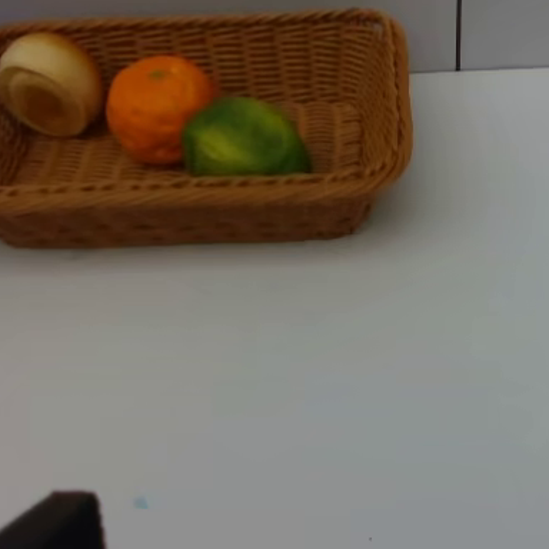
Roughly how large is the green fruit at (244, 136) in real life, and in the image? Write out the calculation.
Actual size ≈ 6.8 cm
Edge pixels: (183, 136), (298, 136)
Size in the image = 298 − 183 = 115 px
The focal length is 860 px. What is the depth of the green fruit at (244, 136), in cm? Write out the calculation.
Depth = focal length × actual size / size in the image = 860 × 6.8 / 115 = 50.9 cm
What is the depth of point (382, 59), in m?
0.585
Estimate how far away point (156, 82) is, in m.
0.555
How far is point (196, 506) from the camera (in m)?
0.421
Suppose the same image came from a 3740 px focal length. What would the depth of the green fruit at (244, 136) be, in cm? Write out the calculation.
Depth = focal length × actual size / size in the image = 3740 × 6.8 / 115 = 221.1 cm
